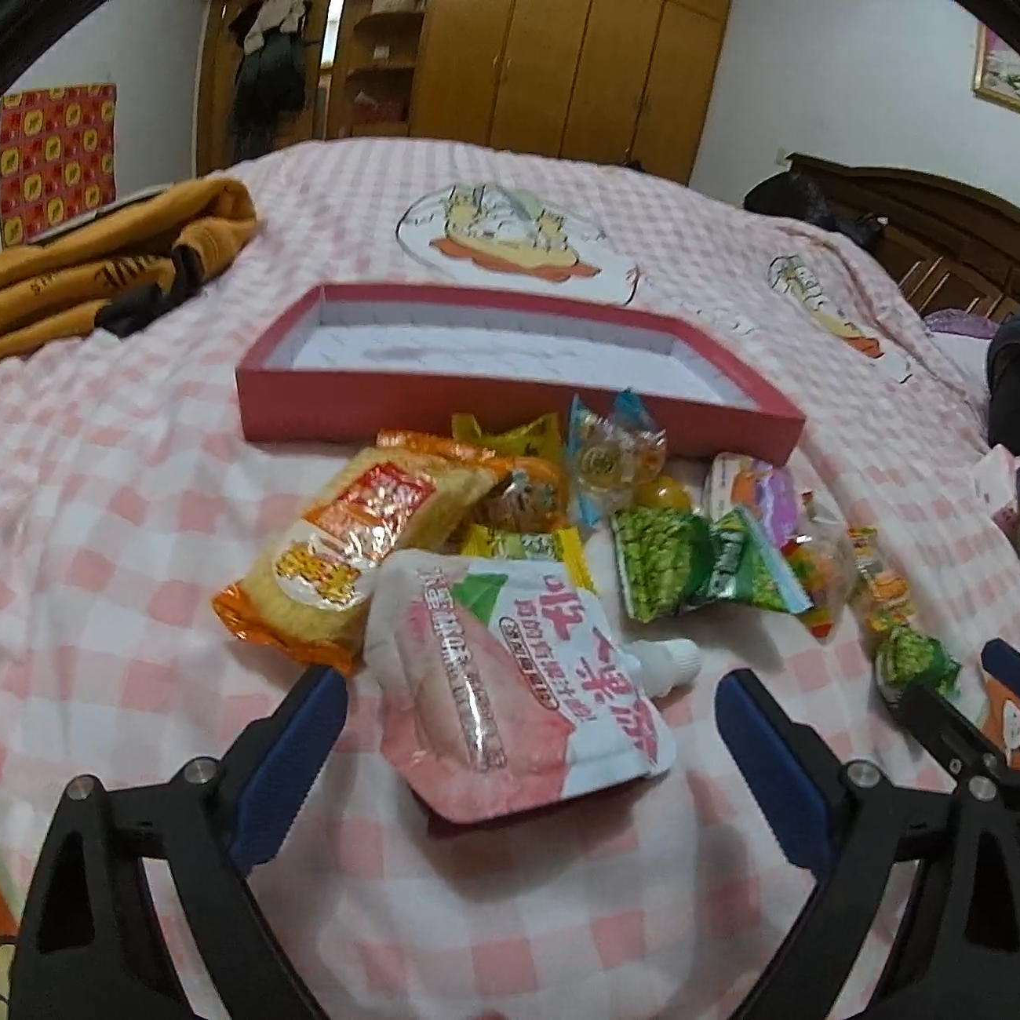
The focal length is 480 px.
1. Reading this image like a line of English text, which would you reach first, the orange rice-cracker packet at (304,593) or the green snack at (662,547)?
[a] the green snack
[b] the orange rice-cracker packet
b
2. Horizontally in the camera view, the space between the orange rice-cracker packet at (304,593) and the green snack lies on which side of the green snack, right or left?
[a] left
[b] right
a
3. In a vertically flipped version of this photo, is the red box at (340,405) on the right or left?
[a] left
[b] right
a
